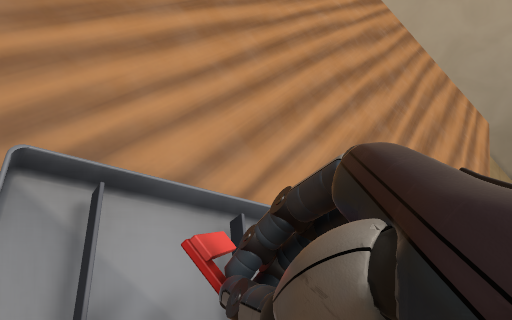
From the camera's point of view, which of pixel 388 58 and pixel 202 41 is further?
pixel 388 58

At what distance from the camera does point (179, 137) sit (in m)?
0.35

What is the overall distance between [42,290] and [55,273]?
0.01 metres

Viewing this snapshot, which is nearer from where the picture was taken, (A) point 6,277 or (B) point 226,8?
(A) point 6,277

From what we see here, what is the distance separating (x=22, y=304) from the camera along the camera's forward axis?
21.0 cm

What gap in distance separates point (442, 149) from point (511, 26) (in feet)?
10.62

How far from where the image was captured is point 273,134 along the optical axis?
0.44 m

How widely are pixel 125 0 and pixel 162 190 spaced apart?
0.24 meters

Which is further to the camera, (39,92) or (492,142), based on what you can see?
(492,142)

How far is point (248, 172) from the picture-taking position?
38.0 centimetres

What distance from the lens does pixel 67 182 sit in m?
0.26

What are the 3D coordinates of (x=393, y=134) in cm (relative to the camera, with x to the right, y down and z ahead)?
(23.4, -4.3, 64.8)

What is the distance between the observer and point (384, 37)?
0.92 m

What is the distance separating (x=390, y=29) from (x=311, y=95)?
58.1 centimetres

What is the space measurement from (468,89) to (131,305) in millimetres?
3992

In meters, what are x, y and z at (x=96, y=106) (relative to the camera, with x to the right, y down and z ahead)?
(-0.131, -0.044, 0.312)

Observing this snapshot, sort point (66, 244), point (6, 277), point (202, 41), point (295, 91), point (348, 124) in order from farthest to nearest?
point (348, 124) > point (295, 91) > point (202, 41) > point (66, 244) > point (6, 277)

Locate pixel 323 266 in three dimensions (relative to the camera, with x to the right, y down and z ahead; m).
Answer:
(0.014, 0.022, 0.080)

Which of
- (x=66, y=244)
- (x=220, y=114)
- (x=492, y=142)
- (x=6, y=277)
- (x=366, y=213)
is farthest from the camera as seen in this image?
(x=492, y=142)

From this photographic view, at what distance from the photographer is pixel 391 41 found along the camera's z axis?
0.94 m

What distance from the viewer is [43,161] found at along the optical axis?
241 millimetres

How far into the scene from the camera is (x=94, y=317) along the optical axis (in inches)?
8.97

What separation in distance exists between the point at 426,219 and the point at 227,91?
377mm
